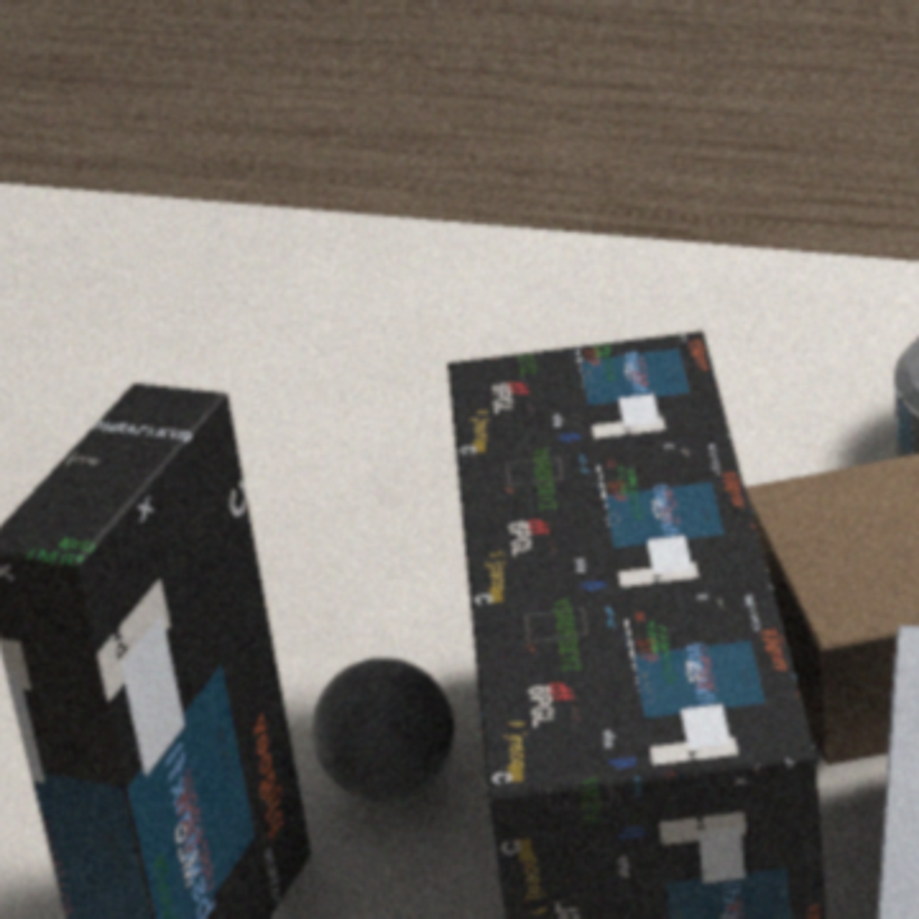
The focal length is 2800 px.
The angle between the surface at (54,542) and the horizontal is 0 degrees.
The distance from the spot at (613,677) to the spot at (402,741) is 13.1 cm.
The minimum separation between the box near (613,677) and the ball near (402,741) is 1.0 cm.
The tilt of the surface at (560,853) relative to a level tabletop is 90 degrees.
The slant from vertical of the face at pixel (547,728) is 90 degrees.
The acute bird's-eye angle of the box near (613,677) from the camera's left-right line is 87 degrees.
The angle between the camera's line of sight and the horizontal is 31 degrees.
